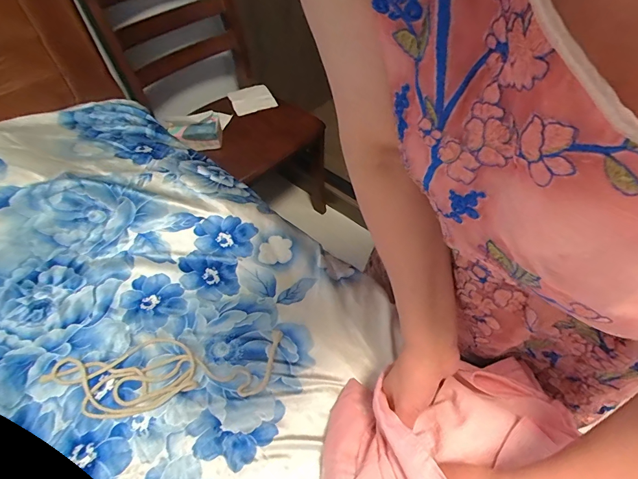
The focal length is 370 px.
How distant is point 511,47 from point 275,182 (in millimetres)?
1388

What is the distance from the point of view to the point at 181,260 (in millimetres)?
661

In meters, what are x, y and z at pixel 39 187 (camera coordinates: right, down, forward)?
(-0.523, -0.098, 0.694)

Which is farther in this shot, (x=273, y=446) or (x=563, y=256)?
(x=273, y=446)

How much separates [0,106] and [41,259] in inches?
25.72

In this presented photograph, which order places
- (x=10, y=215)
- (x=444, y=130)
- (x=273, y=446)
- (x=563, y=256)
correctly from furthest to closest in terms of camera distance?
(x=10, y=215)
(x=273, y=446)
(x=444, y=130)
(x=563, y=256)

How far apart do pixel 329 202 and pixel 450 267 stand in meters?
1.158

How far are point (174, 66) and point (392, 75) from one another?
124.8 cm

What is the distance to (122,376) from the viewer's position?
544 mm

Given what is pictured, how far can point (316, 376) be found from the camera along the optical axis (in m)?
0.531

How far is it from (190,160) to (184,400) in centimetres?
54.5

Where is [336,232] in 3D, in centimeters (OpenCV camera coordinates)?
(7.3, -2.9, 156.8)

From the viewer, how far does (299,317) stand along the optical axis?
0.582 metres

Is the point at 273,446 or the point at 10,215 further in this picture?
the point at 10,215

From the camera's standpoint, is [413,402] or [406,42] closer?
[406,42]

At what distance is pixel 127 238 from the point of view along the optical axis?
2.317 ft

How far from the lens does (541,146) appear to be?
15.1cm

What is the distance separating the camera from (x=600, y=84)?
4.94 inches

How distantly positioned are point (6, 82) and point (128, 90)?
0.282 meters

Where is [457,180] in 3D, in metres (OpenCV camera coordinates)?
(0.085, -0.036, 0.227)

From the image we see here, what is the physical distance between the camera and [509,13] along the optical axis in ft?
0.482

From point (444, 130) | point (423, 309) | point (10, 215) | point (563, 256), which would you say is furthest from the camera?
point (10, 215)

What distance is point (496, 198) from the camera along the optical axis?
21.1cm
